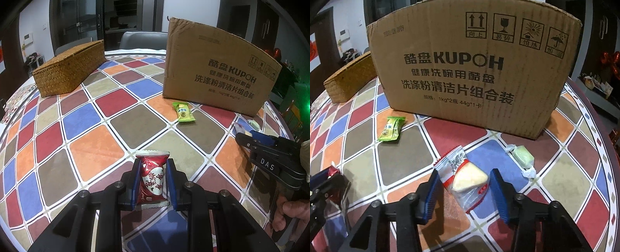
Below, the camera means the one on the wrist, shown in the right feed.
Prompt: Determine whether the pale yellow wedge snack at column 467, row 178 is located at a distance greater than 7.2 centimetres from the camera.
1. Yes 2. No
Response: 1.

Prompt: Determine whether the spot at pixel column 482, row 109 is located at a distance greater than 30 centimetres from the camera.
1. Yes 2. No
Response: 2.

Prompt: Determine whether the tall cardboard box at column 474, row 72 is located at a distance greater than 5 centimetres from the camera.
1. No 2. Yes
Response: 2.

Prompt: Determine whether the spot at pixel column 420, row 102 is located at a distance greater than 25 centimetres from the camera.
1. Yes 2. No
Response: 2.

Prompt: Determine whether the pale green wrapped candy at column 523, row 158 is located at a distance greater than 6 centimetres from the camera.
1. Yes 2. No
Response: 1.

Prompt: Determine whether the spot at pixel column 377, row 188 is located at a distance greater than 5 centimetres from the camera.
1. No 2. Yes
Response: 2.

